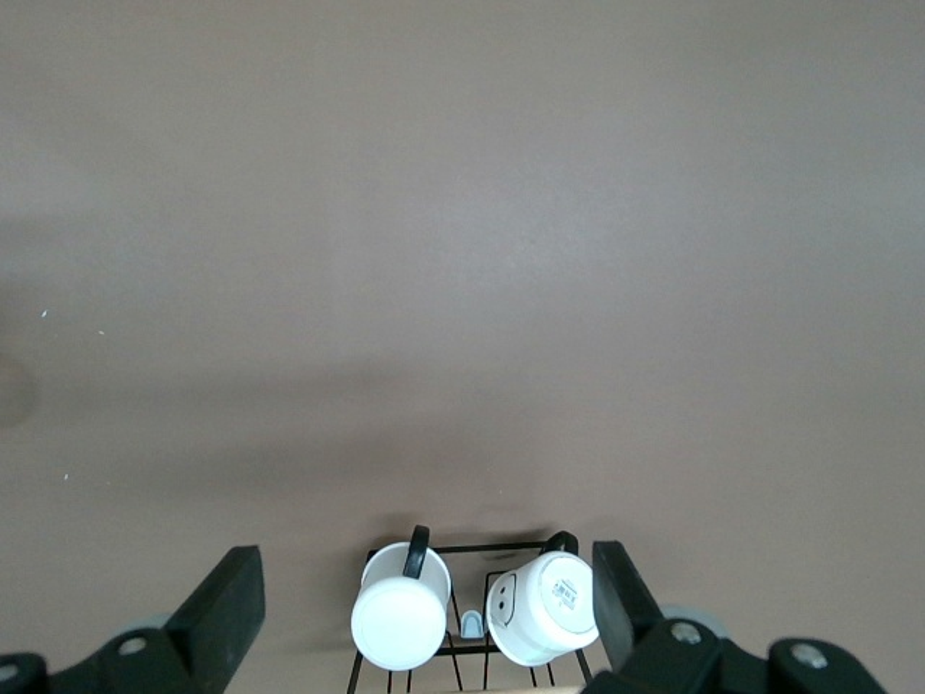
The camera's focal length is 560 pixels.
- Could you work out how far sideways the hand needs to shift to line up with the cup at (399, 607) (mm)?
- That's 46 mm to the left.
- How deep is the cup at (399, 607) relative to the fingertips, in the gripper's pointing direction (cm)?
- Around 31.5 cm forward.
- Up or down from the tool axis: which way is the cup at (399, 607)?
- Go down.
